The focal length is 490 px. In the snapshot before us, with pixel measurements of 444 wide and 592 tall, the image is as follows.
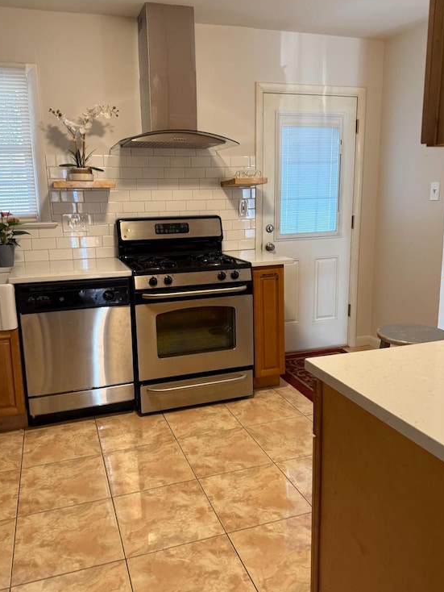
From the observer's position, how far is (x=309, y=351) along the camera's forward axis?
4.09 meters

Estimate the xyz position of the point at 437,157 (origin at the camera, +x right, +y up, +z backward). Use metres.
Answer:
(1.47, 0.95, -3.37)

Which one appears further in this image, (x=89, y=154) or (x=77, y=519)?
(x=89, y=154)

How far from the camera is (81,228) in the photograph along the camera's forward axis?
3.27 meters

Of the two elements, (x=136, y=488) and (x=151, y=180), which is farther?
(x=151, y=180)

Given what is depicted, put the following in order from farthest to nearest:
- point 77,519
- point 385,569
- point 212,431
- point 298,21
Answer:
1. point 298,21
2. point 212,431
3. point 77,519
4. point 385,569

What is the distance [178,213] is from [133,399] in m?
1.35

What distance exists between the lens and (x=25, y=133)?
312cm

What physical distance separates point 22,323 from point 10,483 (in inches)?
33.3

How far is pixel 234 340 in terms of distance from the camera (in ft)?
10.3

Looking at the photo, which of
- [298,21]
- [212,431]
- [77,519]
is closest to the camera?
[77,519]

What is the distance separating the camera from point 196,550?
185cm

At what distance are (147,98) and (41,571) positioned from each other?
263 cm

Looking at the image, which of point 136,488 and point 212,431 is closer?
point 136,488

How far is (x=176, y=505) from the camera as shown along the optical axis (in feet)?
6.96

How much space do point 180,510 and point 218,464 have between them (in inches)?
15.7

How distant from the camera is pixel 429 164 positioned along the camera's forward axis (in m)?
3.45

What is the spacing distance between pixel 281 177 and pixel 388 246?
1.04 meters

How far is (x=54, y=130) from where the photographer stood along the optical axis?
3.13 meters

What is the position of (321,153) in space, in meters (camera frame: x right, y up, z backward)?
(0.78, 1.12, -3.83)

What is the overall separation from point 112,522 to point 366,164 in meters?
3.24

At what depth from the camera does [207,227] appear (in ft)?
11.5

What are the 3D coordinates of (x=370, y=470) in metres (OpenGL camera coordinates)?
(0.34, -0.40, -1.12)
